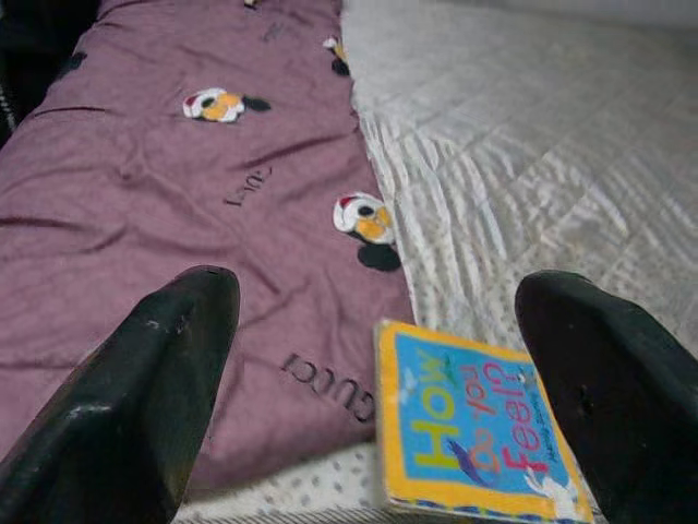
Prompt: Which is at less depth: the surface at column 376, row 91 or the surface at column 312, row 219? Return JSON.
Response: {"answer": "surface at column 312, row 219"}

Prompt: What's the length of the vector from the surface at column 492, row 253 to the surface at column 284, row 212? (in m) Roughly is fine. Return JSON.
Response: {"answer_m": 0.27}

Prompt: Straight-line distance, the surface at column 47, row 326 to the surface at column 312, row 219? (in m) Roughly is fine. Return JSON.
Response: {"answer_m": 0.29}

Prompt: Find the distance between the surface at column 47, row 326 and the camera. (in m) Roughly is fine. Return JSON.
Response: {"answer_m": 0.39}

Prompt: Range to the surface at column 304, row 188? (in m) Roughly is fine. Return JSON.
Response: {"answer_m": 0.57}

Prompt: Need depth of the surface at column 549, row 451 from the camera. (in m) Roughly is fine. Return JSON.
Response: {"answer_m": 0.39}

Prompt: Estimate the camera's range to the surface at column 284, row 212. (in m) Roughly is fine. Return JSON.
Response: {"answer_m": 0.54}

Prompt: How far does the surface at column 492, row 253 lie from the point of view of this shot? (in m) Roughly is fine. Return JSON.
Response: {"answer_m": 0.58}

